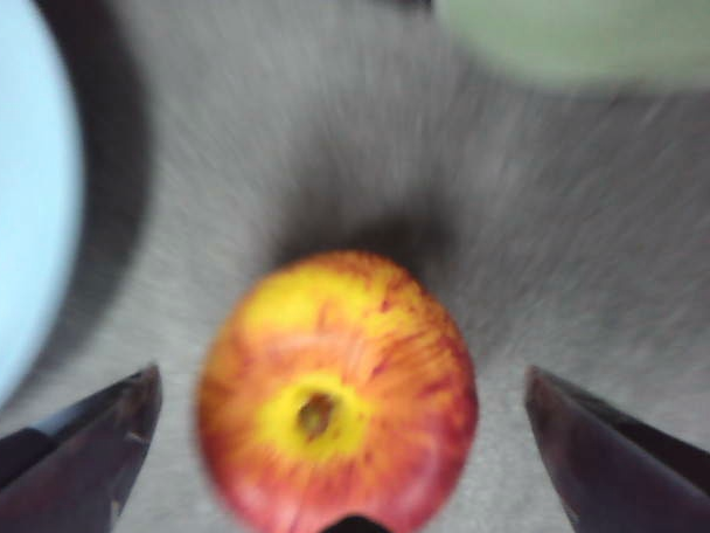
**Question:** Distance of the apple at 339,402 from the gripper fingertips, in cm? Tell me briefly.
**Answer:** About 1.6 centimetres from the apple at 339,402.

